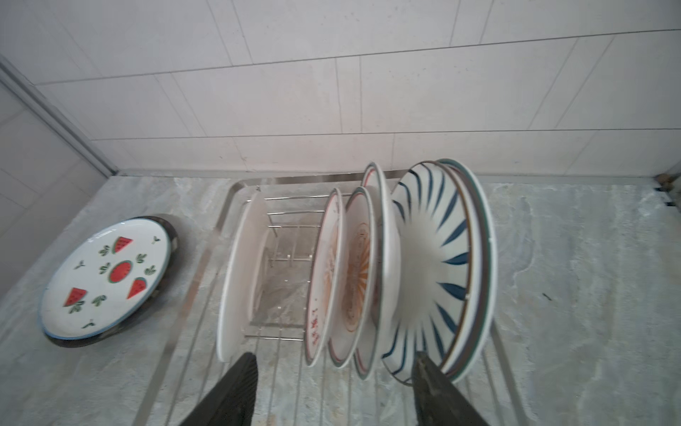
- far object the spot at pixel x=417, y=205 vs the spot at pixel x=145, y=49: the spot at pixel x=145, y=49
- range to the spot at pixel x=203, y=151: 55.6 cm
- more distant of the spot at pixel x=577, y=399 / the spot at pixel x=610, y=163: the spot at pixel x=610, y=163
- less depth (the spot at pixel x=167, y=170 vs the spot at pixel x=522, y=21): the spot at pixel x=522, y=21
- the spot at pixel x=167, y=170–the spot at pixel x=417, y=205 distance: 63.5 cm
- true distance the spot at pixel x=522, y=21 to the spot at pixel x=145, y=49: 55.5 cm
